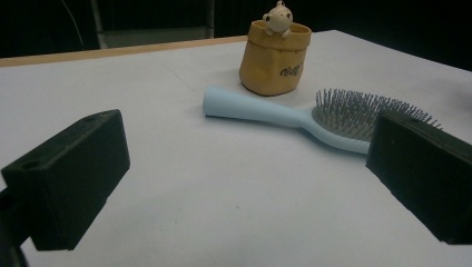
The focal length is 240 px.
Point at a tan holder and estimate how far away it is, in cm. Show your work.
Location: (271, 69)
Endpoints: (265, 94), (280, 34)
Size in the image = √((280 - 265)² + (94 - 34)²) = 62 px
Real size ≈ 7.2 cm
Depth = focal length · real size / size in the image = 240 · 7.2 / 62 = 27.9 cm
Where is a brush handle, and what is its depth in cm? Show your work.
Location: (226, 104)
Endpoints: (204, 100), (303, 114)
Size in the image = √((303 - 204)² + (114 - 100)²) = 100 px
Real size ≈ 10.0 cm
Depth = focal length · real size / size in the image = 240 · 10.0 / 100 = 24.0 cm
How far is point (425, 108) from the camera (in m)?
0.329
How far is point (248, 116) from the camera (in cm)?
24.8
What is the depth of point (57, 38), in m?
1.299
